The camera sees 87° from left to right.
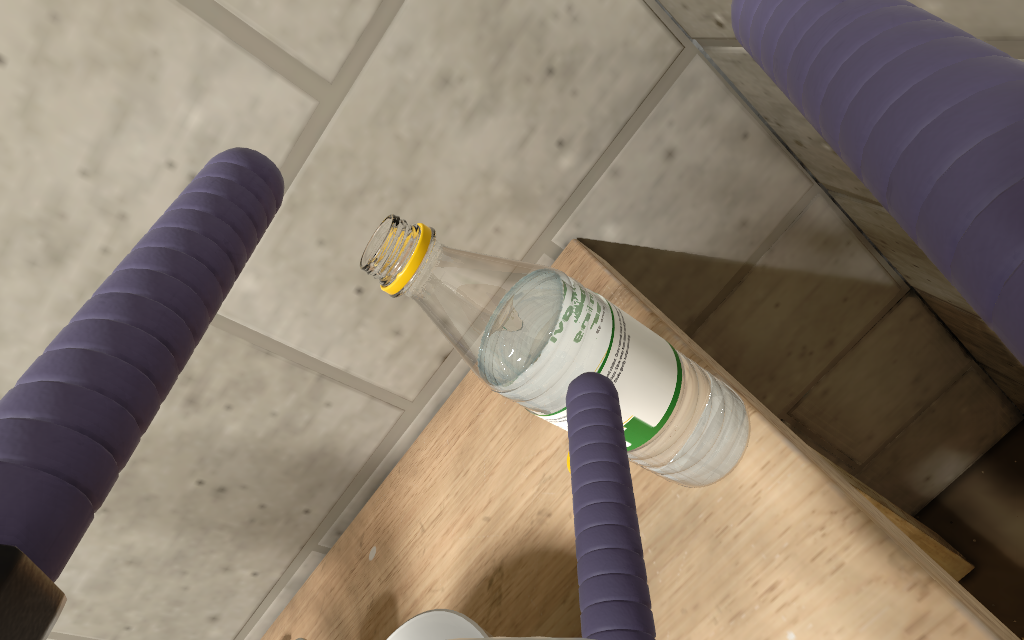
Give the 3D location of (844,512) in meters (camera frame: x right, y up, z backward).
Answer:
(0.144, -0.083, -0.236)

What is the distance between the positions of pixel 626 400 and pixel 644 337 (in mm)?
32

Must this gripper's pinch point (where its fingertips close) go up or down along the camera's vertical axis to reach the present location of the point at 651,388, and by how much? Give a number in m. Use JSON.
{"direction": "down", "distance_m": 0.057}

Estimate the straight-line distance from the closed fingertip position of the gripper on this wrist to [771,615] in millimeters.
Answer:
216

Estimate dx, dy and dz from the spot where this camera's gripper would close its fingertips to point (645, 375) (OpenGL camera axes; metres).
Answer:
(0.056, -0.051, -0.106)

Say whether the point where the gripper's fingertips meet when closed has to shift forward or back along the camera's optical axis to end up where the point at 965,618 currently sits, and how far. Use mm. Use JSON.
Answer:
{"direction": "forward", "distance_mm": 52}

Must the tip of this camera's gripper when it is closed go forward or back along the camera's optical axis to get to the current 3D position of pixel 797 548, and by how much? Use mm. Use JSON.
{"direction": "forward", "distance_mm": 105}

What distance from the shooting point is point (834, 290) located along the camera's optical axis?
2.183 ft

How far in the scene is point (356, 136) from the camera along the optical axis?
454 mm

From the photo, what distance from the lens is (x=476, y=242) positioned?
0.523 metres

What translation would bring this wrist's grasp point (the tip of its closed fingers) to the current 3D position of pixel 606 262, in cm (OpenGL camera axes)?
(8.9, 3.1, -40.2)

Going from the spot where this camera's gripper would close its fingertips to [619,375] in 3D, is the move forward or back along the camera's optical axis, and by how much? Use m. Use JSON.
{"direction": "forward", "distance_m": 0.098}

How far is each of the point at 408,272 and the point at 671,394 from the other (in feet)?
0.437

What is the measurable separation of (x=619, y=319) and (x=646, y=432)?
0.055 metres

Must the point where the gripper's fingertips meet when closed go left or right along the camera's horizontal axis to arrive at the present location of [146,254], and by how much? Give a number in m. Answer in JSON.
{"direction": "left", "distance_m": 0.066}

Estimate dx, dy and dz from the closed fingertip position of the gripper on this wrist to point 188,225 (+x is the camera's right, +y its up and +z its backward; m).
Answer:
(-0.063, -0.009, 0.039)

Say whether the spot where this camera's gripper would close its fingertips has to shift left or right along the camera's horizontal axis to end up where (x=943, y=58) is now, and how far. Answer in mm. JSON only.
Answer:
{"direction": "right", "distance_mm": 39}

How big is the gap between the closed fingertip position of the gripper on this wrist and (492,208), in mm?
382

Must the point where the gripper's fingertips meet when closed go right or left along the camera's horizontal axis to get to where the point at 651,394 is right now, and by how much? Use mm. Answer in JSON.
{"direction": "right", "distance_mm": 59}

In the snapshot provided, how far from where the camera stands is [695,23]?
0.451m
